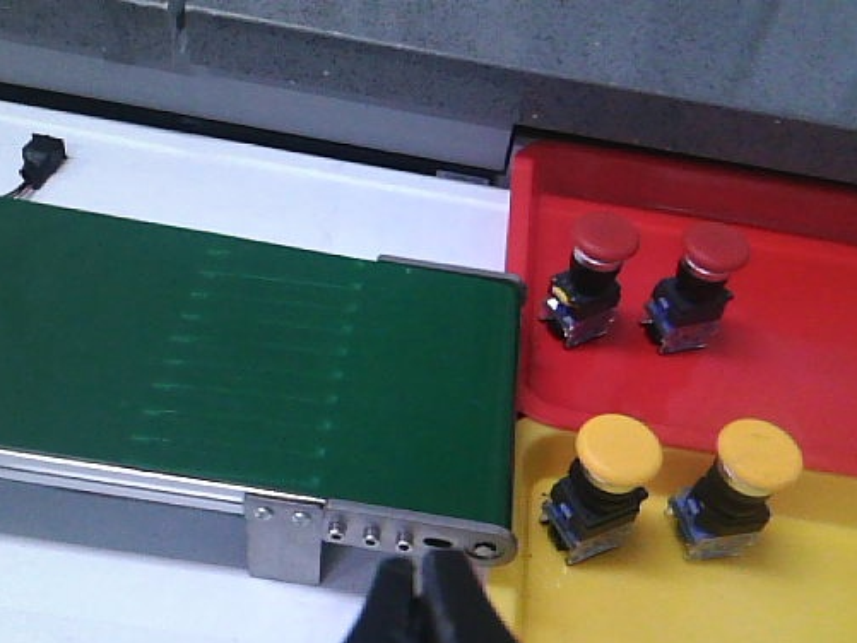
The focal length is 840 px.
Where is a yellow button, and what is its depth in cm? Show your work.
Pixel: (618, 448)
Opposite edges: (601, 416), (636, 486)
Span in the image = sqrt((636 - 601)^2 + (486 - 416)^2) = 78 px
Physical span: about 3.6 cm
Depth = focal length * physical span / span in the image = 840 * 3.6 / 78 = 38.8 cm
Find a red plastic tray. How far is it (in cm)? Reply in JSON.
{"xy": [842, 342], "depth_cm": 53.1}
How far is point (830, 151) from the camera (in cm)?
53.9
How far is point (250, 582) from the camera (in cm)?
39.2
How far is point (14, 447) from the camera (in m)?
0.34
